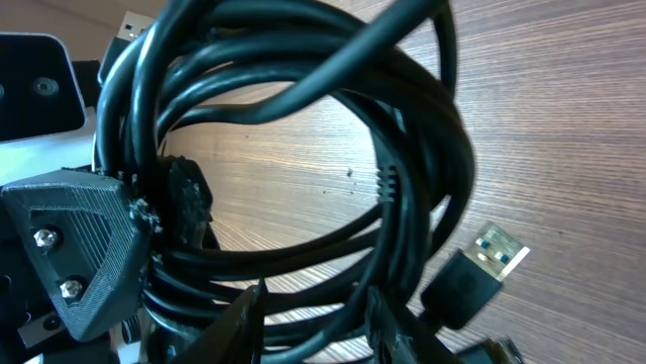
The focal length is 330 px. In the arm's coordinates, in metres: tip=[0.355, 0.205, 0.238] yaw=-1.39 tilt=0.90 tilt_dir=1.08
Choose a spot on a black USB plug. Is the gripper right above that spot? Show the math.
Black USB plug: at (465, 284)
Going straight down, the gripper lands at: (344, 294)
Error right in the picture ≈ 0.029 m
Error up in the picture ≈ 0.004 m
Picture right, in the arm's axes = (cos(yaw), sin(yaw)) = (cos(-1.39), sin(-1.39)) = (0.180, -0.984)
Picture up, in the arm's axes = (-sin(yaw), cos(yaw)) = (0.984, 0.180)
Move = error right × picture right + error up × picture up = 0.029 × (0.180, -0.984) + 0.004 × (0.984, 0.180) = (0.009, -0.028) m
New position = tip + move = (0.355, 0.205) + (0.009, -0.028) = (0.364, 0.177) m
Distance to move = √(0.009² + (-0.028)²) = 0.029 m
Lined up (within 0.02 m)? 0.029 ≥ 0.02, so no
